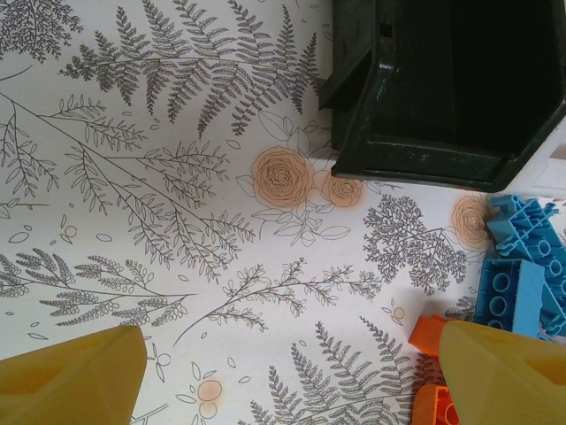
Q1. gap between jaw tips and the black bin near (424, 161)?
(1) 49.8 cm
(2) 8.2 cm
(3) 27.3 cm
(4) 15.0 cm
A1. 4

